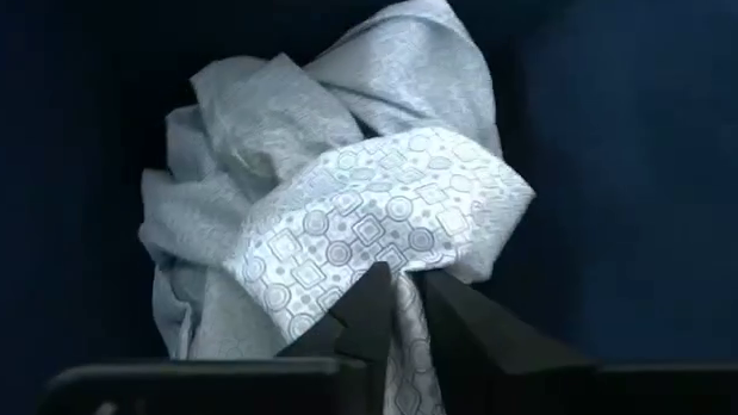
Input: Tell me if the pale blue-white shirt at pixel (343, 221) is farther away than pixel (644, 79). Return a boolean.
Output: false
